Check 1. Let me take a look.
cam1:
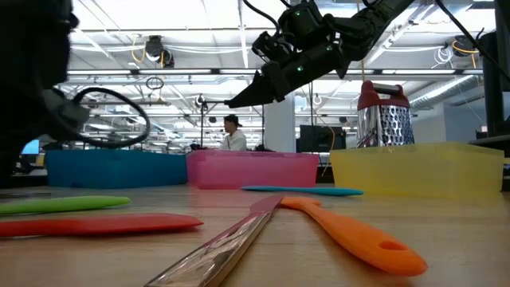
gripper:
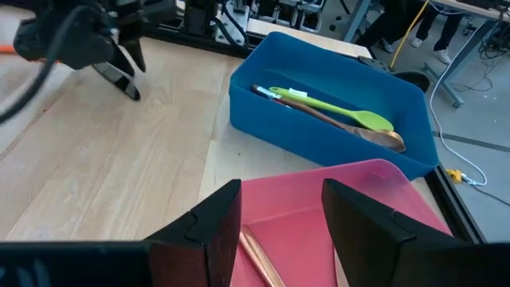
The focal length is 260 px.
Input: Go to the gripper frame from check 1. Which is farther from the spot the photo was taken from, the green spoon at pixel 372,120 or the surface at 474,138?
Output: surface at 474,138
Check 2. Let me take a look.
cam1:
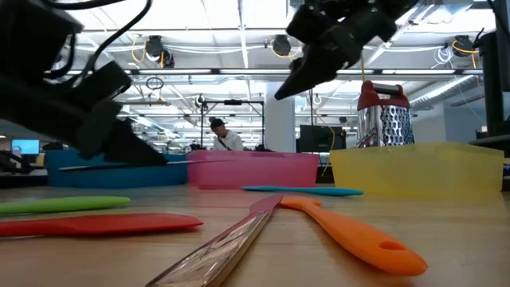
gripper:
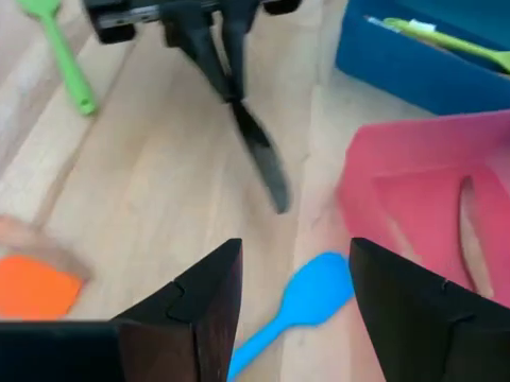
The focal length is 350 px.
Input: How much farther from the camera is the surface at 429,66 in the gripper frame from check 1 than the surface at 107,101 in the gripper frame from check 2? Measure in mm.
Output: 2447
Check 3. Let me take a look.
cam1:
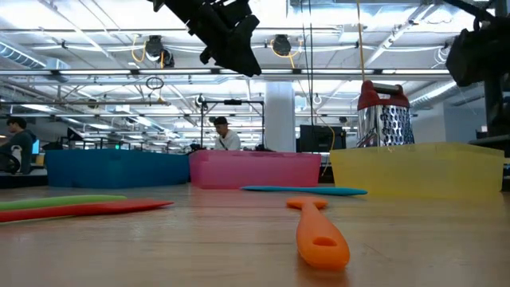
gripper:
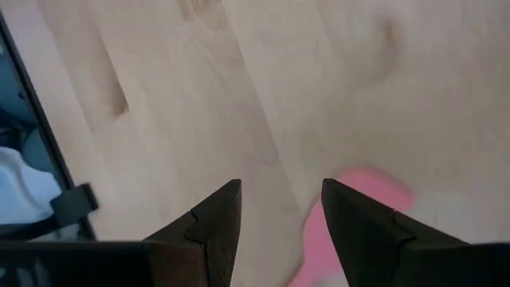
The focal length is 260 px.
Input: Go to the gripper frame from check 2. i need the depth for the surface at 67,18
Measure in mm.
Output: 362
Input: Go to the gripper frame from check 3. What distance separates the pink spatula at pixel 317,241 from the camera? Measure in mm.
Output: 151
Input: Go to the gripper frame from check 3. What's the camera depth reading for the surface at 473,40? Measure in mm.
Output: 109
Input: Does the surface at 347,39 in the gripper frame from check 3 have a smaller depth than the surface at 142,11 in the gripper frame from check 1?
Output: yes
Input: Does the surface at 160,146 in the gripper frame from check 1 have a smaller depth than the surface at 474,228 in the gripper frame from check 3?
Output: no
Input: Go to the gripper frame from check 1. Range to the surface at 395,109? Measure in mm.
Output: 414
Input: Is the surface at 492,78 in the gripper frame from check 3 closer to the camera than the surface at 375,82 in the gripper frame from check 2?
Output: yes
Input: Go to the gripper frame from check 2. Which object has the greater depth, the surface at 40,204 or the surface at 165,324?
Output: surface at 40,204
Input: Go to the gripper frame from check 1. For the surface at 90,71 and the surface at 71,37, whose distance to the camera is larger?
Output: surface at 90,71
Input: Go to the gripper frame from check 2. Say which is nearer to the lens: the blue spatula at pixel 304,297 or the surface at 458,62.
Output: blue spatula at pixel 304,297
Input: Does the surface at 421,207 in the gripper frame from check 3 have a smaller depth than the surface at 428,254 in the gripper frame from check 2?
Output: yes
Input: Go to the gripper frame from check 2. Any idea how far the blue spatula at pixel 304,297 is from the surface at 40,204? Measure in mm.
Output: 208
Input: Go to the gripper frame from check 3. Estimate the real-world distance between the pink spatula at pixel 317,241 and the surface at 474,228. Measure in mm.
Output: 76
